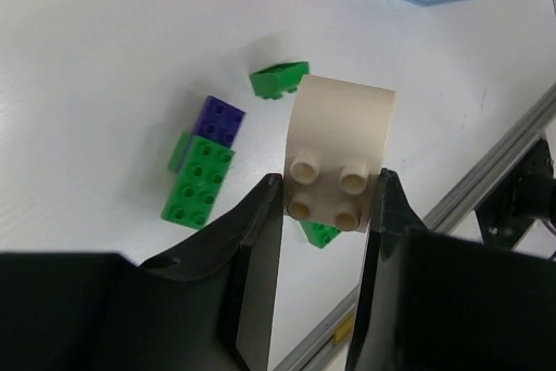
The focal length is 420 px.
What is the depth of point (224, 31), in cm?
34.3
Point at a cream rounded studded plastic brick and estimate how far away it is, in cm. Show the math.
Position in the image: (339, 123)
Edges: (319, 221), (348, 82)
Size in the image = √((348 - 319)² + (221 - 82)²) = 142 px
True size ≈ 4.8 cm
Depth = focal length × true size / size in the image = 420 × 4.8 / 142 = 14.2 cm
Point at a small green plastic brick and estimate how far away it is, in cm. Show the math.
Position in the image: (208, 160)
Edges: (181, 224), (214, 143)
Size in the image = √((214 - 181)² + (224 - 143)²) = 87 px
True size ≈ 6.1 cm
Depth = focal length × true size / size in the image = 420 × 6.1 / 87 = 29.4 cm
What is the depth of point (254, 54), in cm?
36.0
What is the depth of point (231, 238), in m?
0.10
